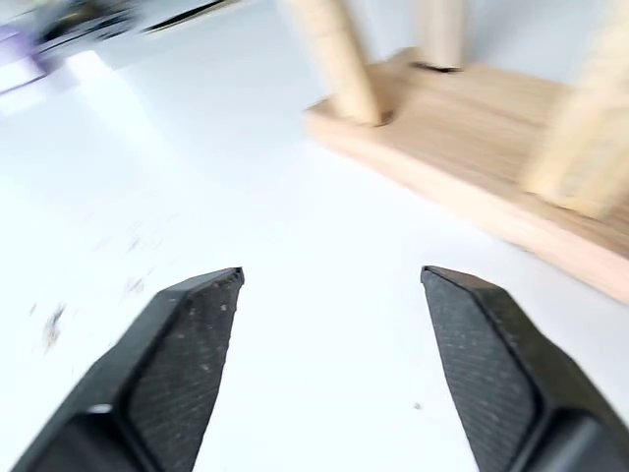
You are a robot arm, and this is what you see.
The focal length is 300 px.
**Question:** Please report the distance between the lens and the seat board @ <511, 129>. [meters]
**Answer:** 0.194 metres.

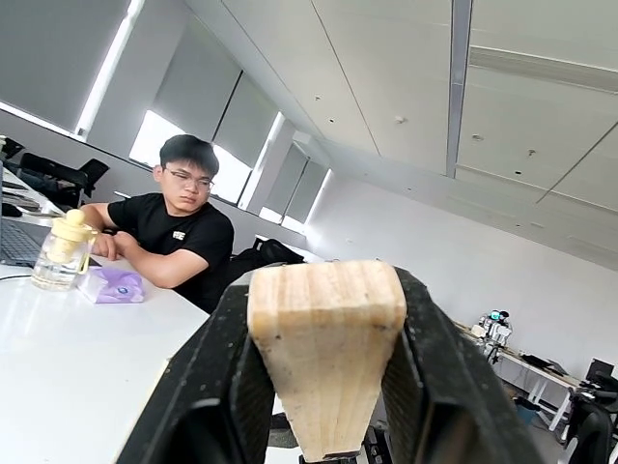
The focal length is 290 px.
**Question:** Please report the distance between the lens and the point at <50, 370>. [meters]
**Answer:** 0.451 metres.

